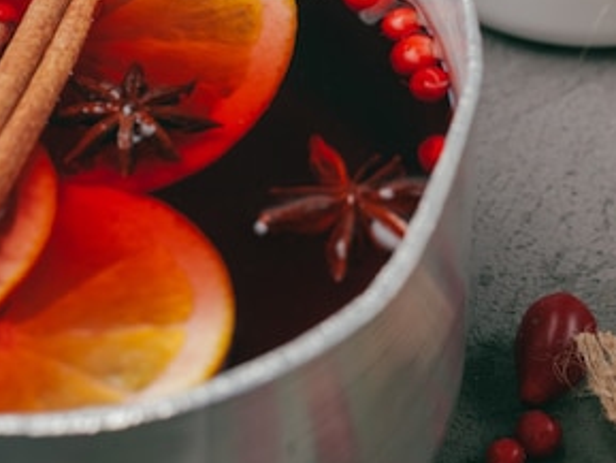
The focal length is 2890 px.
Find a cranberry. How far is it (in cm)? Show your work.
Position in the image: (550, 346)
Endpoints: (533, 404), (565, 291)
Apparent span = sqrt((565 - 533)^2 + (404 - 291)^2) = 117 px
Physical span ≈ 2.3 cm
Depth = focal length * physical span / apparent span = 2890 * 2.3 / 117 = 56.8 cm
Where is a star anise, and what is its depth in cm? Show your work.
Position in the image: (346, 205)
Endpoints: (258, 216), (420, 195)
Apparent span = sqrt((420 - 258)^2 + (216 - 195)^2) = 163 px
Physical span ≈ 2.9 cm
Depth = focal length * physical span / apparent span = 2890 * 2.9 / 163 = 51.4 cm
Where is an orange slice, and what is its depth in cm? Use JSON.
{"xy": [84, 321], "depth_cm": 48.8}
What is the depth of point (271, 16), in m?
0.548
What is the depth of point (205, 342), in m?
0.486
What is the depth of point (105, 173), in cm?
51.6
